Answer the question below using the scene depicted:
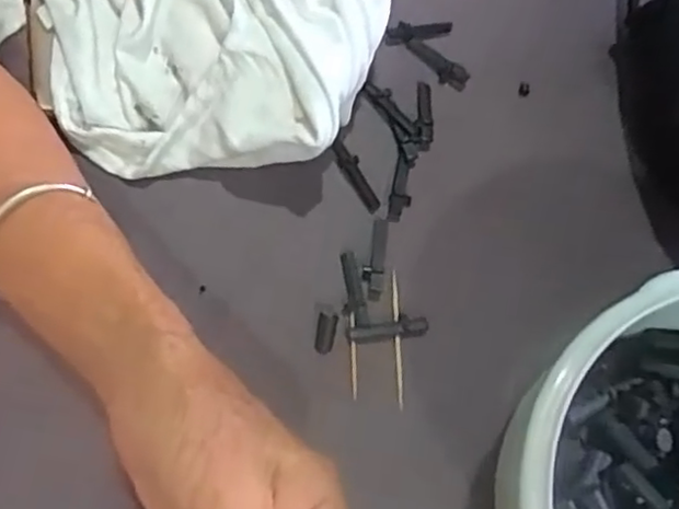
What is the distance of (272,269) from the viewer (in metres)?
0.327

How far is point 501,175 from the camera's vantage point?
362 millimetres

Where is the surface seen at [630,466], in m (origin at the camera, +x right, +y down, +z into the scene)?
(0.099, 0.073, 0.264)

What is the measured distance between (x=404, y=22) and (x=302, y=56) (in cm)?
9.2

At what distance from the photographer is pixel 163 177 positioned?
0.334 meters

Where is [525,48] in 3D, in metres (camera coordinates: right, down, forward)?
(0.092, -0.106, 0.376)

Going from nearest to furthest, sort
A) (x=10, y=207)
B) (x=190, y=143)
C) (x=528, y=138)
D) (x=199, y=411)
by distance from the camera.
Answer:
(x=199, y=411)
(x=10, y=207)
(x=190, y=143)
(x=528, y=138)

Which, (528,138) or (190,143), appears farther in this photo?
(528,138)

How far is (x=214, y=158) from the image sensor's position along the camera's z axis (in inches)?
12.85

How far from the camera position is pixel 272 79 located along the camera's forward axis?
12.19 inches

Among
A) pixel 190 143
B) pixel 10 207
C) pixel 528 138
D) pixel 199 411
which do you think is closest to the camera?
pixel 199 411

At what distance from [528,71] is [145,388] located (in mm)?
247

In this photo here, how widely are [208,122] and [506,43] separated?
16.1 cm

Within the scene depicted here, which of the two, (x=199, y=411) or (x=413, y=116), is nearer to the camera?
(x=199, y=411)

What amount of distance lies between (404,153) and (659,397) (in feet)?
0.494

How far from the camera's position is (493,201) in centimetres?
37.0

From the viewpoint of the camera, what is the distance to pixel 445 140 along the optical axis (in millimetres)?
359

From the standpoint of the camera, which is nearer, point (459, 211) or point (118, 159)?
point (118, 159)

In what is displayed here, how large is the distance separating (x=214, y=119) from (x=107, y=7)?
8.9cm

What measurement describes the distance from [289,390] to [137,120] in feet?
0.470

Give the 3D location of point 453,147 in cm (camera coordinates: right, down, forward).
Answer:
(5.4, -5.3, 35.8)

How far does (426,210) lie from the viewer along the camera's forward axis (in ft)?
1.221

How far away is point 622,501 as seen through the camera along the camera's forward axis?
26.2cm
